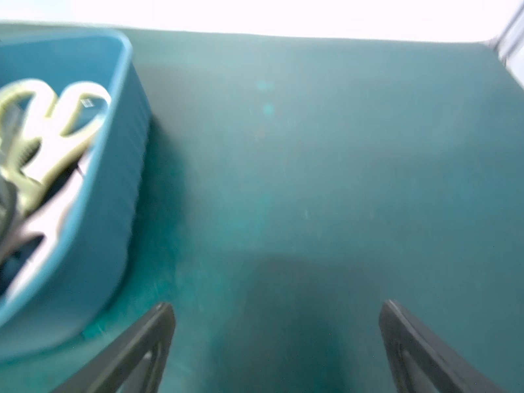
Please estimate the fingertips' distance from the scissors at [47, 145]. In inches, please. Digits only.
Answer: 8
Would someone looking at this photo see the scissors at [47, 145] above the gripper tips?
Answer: yes
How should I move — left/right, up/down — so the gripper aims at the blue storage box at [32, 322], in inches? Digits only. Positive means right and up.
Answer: (-4, +0)
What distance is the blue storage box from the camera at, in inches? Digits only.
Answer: 4
